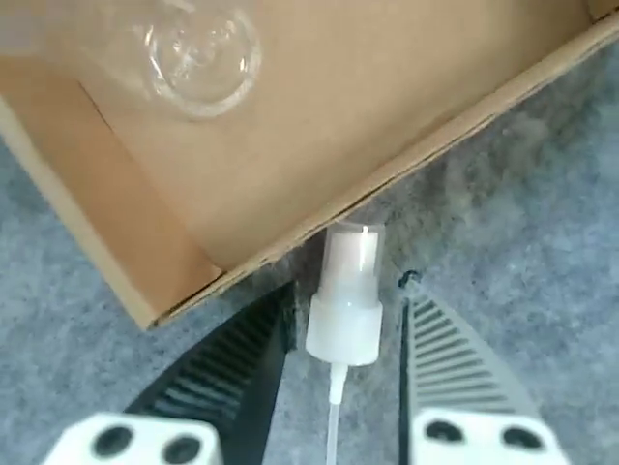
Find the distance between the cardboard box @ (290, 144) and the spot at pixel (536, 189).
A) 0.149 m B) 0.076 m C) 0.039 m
B
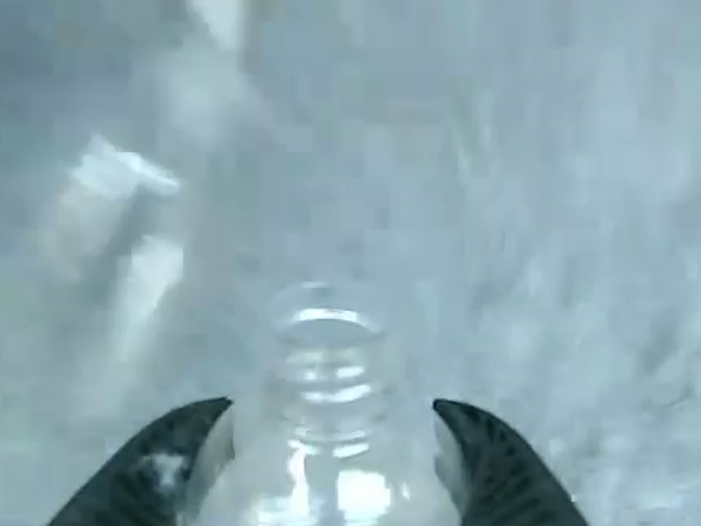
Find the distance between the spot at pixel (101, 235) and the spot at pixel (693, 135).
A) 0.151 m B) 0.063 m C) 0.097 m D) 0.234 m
A
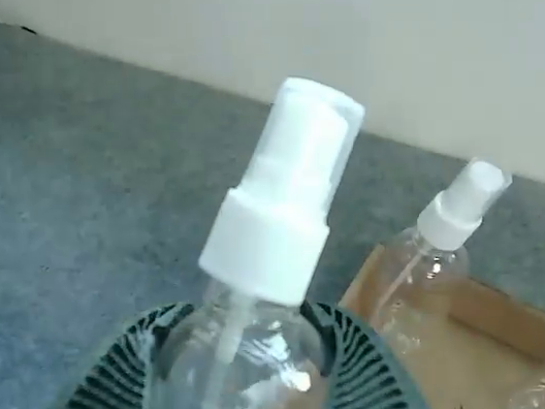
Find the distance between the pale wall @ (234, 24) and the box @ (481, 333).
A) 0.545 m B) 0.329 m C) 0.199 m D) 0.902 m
B
